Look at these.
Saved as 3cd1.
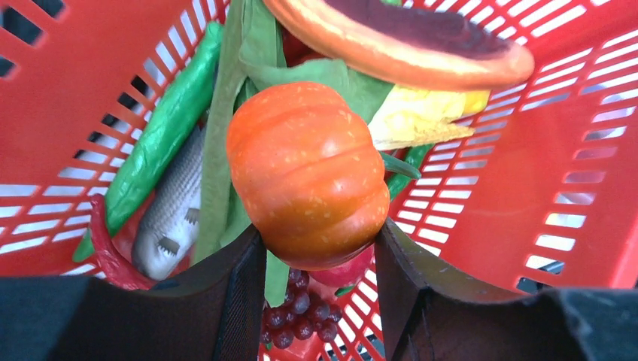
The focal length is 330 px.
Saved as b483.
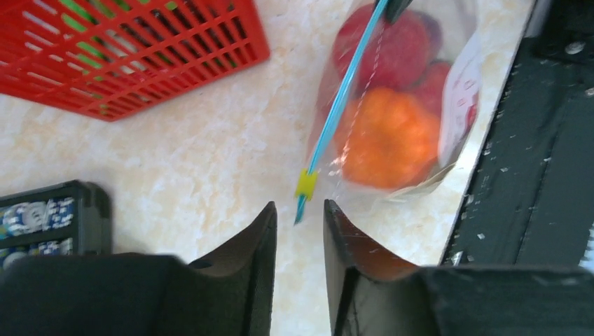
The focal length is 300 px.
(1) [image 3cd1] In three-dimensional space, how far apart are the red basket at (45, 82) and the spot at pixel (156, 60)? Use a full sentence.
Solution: The estimated distance from the spot at pixel (156, 60) to the red basket at (45, 82) is 8.3 centimeters.
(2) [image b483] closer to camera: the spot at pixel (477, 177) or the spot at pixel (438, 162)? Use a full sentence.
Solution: Comparing how far the spot at pixel (477, 177) and the spot at pixel (438, 162) are from the camera, the nearer is the spot at pixel (438, 162).
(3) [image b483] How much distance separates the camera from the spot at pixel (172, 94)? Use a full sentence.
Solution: The spot at pixel (172, 94) has a depth from the camera of 40.3 centimeters.
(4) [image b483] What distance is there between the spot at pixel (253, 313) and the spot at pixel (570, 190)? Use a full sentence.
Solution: Measured point to point, the spot at pixel (253, 313) and the spot at pixel (570, 190) are 37.4 centimeters apart.
